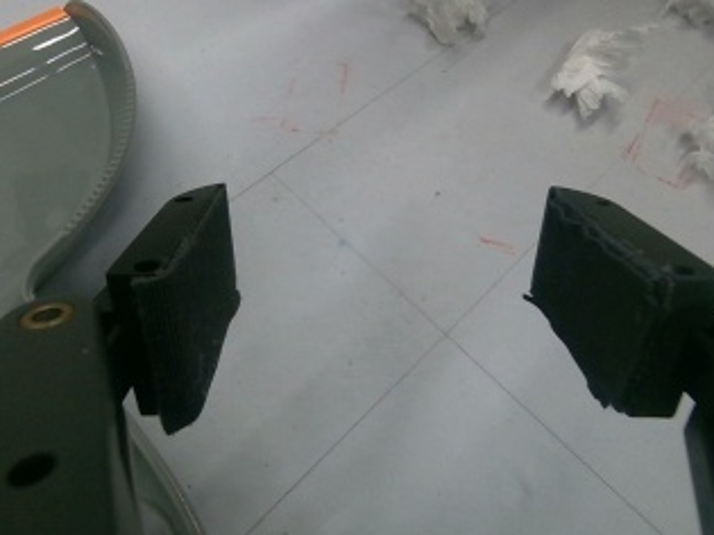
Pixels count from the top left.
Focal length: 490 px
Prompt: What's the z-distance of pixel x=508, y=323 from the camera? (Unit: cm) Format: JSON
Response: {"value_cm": 16.8}

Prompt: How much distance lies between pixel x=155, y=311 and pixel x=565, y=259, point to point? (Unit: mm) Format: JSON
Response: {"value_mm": 77}

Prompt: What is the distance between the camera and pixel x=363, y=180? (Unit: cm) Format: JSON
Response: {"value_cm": 19.3}

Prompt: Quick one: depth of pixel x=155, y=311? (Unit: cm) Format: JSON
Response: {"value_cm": 7.7}

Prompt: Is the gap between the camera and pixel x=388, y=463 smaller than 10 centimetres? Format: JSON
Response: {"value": false}

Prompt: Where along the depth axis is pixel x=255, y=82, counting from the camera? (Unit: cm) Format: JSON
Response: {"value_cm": 21.5}

